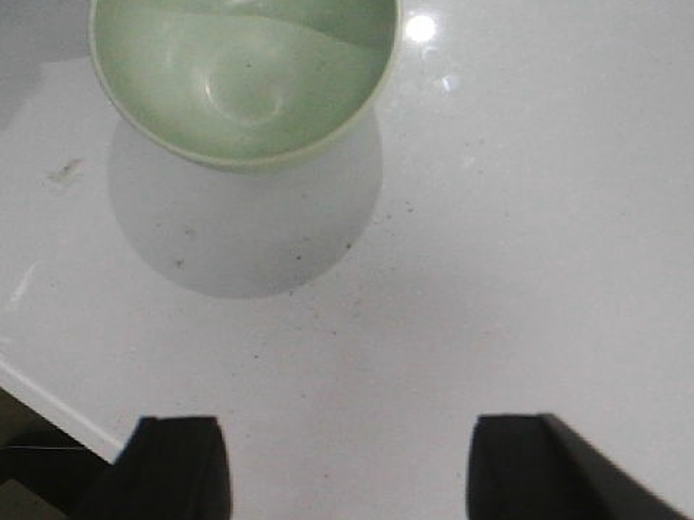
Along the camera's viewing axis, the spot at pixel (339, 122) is 12.5 in out.
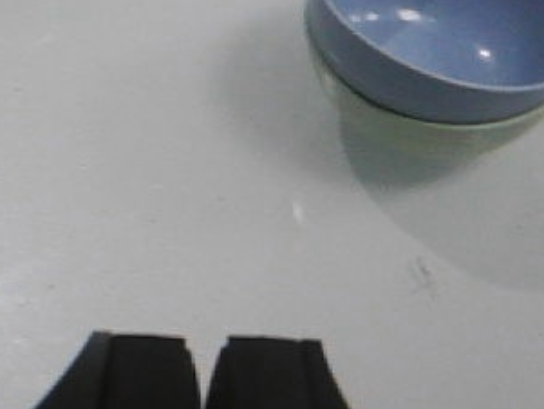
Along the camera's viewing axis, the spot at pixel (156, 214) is 17.2 in out.
